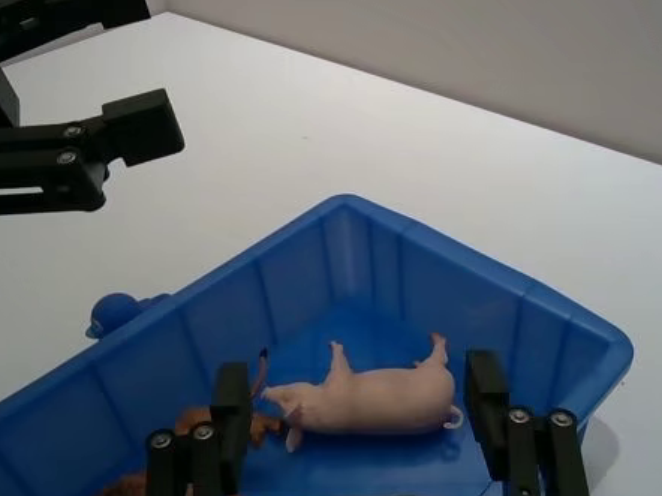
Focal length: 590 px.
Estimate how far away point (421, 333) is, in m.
0.34
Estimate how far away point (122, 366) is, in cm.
27.1
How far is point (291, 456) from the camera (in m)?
0.29
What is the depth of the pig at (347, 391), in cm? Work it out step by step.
Real size ~ 8.9 cm
Opposite edges: (272, 402), (452, 376)
Size in the image = sqrt((452 - 272)**2 + (402 - 376)**2) = 182 px
Depth = focal length * real size / size in the image = 590 * 8.9 / 182 = 28.9 cm
